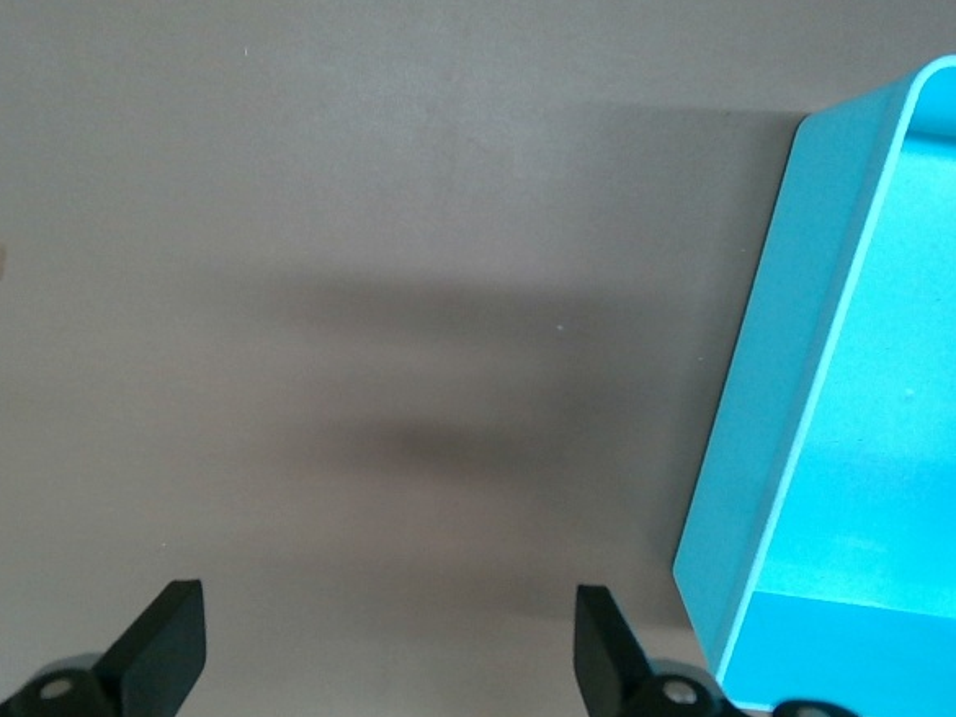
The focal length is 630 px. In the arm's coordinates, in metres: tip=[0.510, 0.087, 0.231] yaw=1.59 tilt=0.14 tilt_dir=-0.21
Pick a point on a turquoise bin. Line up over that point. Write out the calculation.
Turquoise bin: at (816, 569)
Where the gripper would land: (427, 372)
Error right in the image ~ 0.260 m
Error up in the image ~ -0.137 m
Image right, in the arm's axes = (cos(yaw), sin(yaw)) = (cos(1.59), sin(1.59)) = (-0.019, 1.000)
Image up, in the arm's axes = (-sin(yaw), cos(yaw)) = (-1.000, -0.019)
Move = error right * image right + error up * image up = 0.260 * (-0.019, 1.000) + (-0.137) * (-1.000, -0.019) = (0.132, 0.263) m
Target = tip + move = (0.510, 0.087) + (0.132, 0.263) = (0.642, 0.350) m
Length of the move = sqrt(0.132**2 + 0.263**2) = 0.294 m
Lined up before the move (within 0.02 m)? 0.294 >= 0.02, so no
